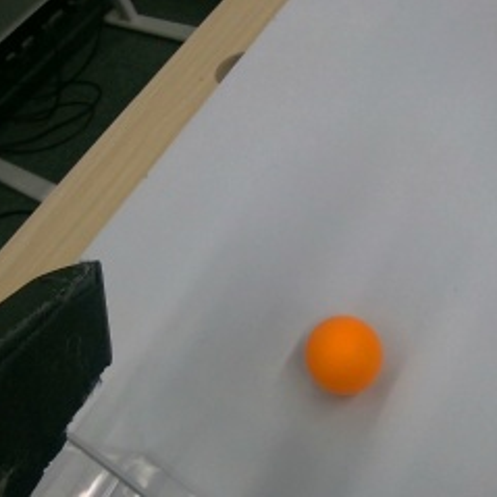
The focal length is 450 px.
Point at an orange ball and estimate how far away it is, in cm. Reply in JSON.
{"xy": [342, 350], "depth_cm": 22.5}
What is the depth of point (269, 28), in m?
0.422
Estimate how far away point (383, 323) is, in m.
0.265
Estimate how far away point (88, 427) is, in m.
0.270
